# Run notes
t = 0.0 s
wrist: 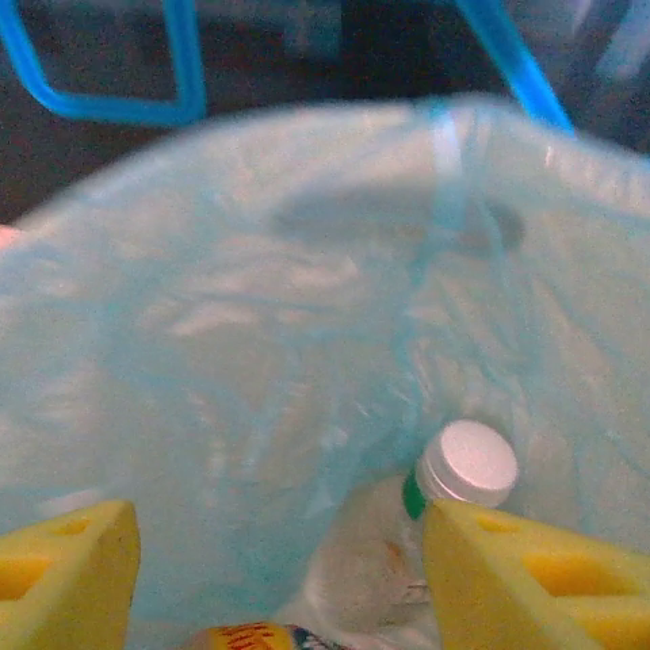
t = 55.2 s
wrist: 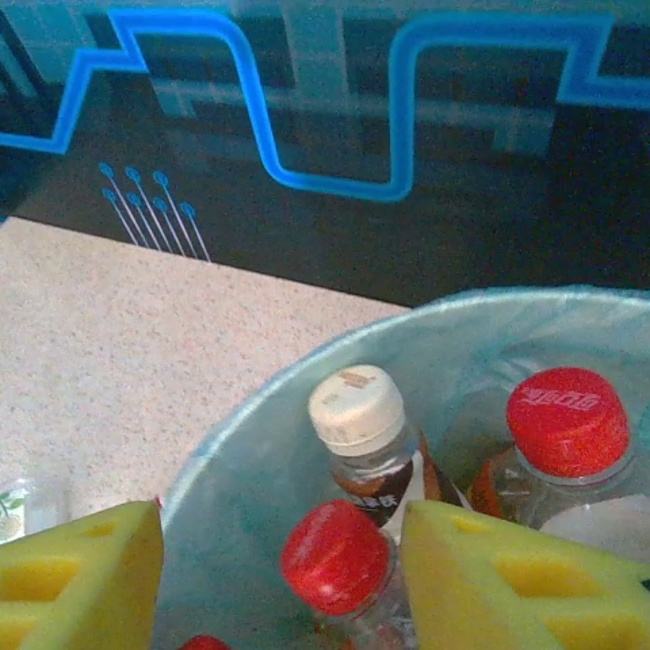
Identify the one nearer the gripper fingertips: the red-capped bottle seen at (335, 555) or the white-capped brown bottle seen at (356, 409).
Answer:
The red-capped bottle
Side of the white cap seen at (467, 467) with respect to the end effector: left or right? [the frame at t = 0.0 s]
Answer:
Right
